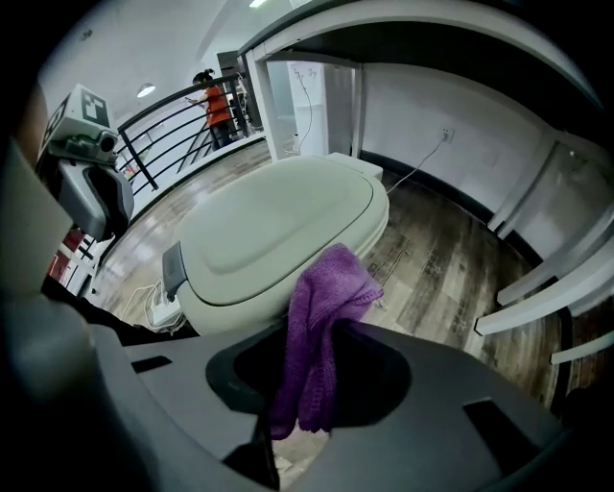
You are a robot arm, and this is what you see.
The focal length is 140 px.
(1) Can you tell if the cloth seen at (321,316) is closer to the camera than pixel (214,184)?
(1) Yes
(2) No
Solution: 1
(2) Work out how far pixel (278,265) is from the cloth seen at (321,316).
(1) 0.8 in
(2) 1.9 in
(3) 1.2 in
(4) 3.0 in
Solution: 2
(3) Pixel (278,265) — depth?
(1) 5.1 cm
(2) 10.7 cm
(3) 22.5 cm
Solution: 2
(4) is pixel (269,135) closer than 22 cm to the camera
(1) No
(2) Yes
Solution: 1
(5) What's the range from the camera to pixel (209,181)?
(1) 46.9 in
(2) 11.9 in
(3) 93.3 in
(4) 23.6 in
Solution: 1
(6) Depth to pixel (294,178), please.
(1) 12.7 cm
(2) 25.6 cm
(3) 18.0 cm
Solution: 3
